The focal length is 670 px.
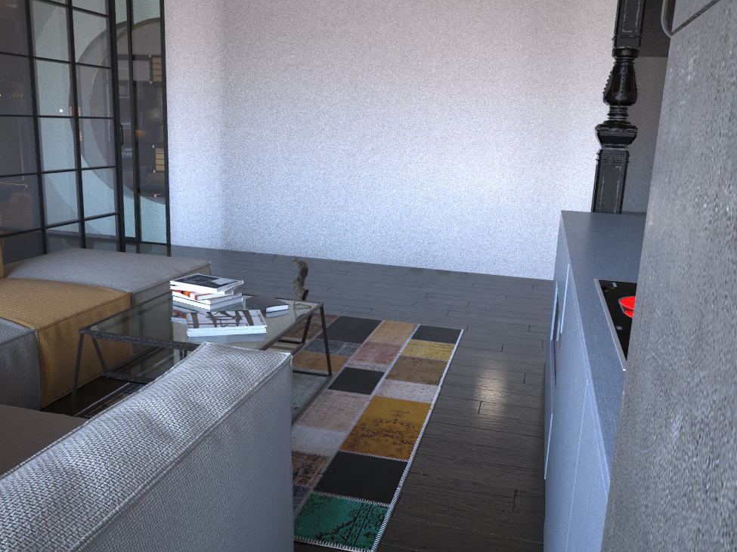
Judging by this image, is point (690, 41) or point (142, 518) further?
point (142, 518)

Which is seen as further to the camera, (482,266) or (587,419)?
(482,266)

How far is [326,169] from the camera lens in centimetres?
601

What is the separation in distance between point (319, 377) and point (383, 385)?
12.7 inches

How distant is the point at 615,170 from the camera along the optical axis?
141 inches

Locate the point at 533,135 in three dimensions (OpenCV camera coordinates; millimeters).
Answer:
(1355, -1156, 5504)

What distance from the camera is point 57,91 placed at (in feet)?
15.3

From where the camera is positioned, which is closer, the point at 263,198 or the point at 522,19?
the point at 522,19

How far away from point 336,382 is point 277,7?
3.87 metres

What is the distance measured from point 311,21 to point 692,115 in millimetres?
5717

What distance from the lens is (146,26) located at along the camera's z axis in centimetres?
618

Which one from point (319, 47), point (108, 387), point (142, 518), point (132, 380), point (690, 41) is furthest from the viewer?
point (319, 47)

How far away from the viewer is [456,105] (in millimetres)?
5606

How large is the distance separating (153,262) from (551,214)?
326cm

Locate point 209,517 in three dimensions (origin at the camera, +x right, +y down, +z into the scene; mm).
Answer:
(-308, 469, 1301)

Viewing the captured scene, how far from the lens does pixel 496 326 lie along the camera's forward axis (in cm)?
431

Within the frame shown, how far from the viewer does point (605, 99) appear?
3.56 m

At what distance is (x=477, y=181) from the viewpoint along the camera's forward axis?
18.7ft

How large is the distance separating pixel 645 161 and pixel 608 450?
10888 mm

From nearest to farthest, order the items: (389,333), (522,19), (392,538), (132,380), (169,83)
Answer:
(392,538), (132,380), (389,333), (522,19), (169,83)

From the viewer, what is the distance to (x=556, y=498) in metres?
1.67

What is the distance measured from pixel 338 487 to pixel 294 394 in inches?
32.6

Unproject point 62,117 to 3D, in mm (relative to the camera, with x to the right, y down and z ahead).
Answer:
(-2136, -1108, 4705)
